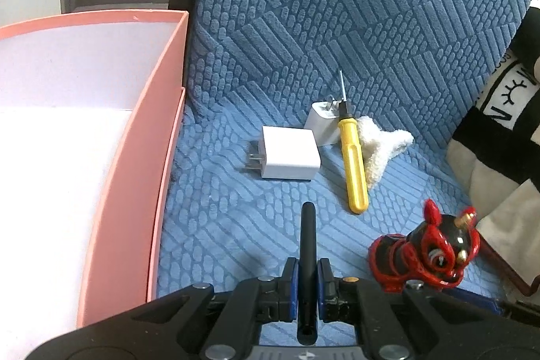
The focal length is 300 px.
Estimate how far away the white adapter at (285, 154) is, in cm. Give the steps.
Actual size ≈ 5.3 cm
Opposite edges: (284, 179), (287, 127)
Size in the image = √((287 − 284)² + (179 − 127)²) = 52 px
Distance = focal length × actual size / size in the image = 300 × 5.3 / 52 = 30.6 cm
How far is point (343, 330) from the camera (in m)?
0.22
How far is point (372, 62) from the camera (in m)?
0.31
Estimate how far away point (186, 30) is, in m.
0.24
